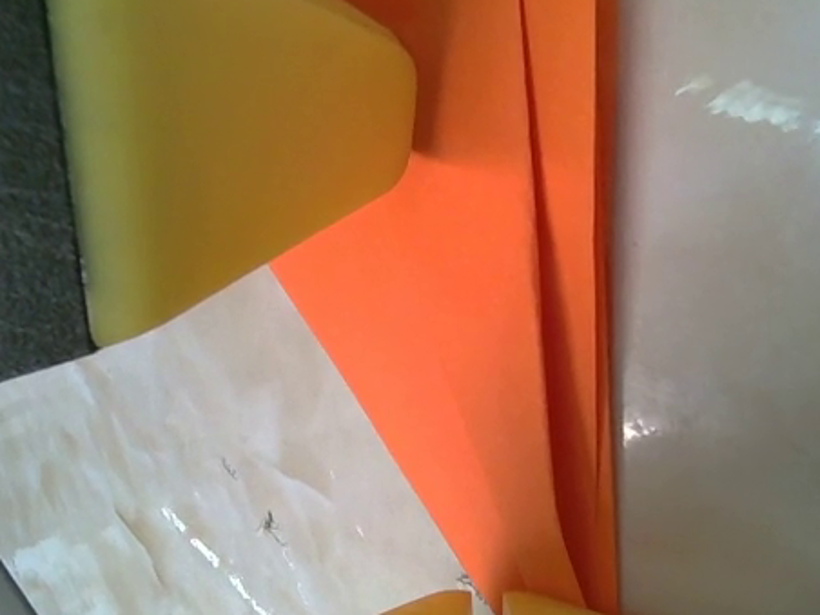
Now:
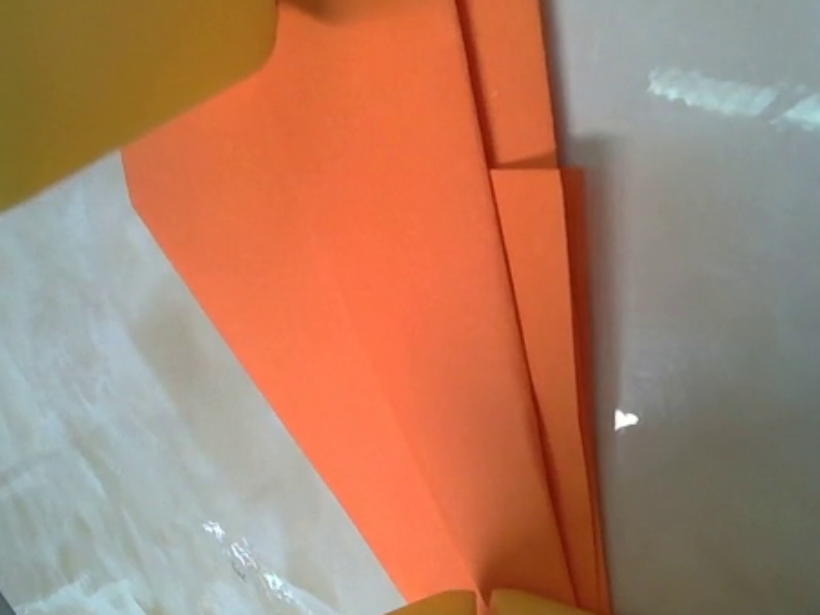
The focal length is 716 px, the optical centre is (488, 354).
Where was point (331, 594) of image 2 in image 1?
[322, 477]
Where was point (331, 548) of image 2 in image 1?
[328, 430]
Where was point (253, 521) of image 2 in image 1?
[248, 411]
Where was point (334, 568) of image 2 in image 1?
[330, 451]
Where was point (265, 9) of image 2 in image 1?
moved
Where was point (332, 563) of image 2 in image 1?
[328, 445]
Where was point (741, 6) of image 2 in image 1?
out of view
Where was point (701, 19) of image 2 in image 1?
out of view
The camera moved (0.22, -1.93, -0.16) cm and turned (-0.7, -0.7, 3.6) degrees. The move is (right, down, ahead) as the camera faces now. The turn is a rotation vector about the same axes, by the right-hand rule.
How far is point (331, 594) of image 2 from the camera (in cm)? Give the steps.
Match in image 1: (322, 477)
Lens distortion: small
Corrected for the turn = (322, 477) rotated by (0.7, 0.7, -3.6) degrees = (339, 478)
Parallax in y = 478 - 594 = -116 px
Pixels from centre = 478 - 354 = 124 px
Depth = (focal length · move down - pixels from centre · move ahead) / parallax = (716 · (-1.93) - 124 · (-0.16)) / (-116) = (-1381.88 - (-19.84)) / (-116) = -1362.04 / (-116) = 11.7 cm
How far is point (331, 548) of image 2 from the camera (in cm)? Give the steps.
Match in image 1: (328, 430)
Lens distortion: small
Corrected for the turn = (328, 430) rotated by (0.7, 0.7, -3.6) degrees = (342, 431)
Parallax in y = 431 - 548 = -117 px
Pixels from centre = 431 - 354 = 77 px
Depth = (focal length · move down - pixels from centre · move ahead) / parallax = (716 · (-1.93) - 77 · (-0.16)) / (-117) = (-1381.88 - (-12.32)) / (-117) = -1369.56 / (-117) = 11.7 cm
